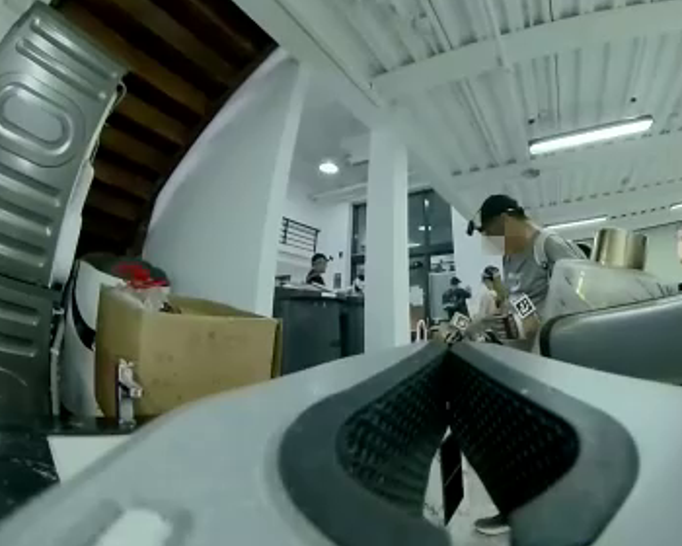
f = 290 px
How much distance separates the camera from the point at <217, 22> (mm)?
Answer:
1354
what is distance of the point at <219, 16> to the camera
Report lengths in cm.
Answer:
134.2
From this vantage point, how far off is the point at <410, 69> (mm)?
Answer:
1723
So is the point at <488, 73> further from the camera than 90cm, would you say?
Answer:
yes
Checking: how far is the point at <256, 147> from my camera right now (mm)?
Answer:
1677
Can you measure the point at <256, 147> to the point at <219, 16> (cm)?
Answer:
80.6
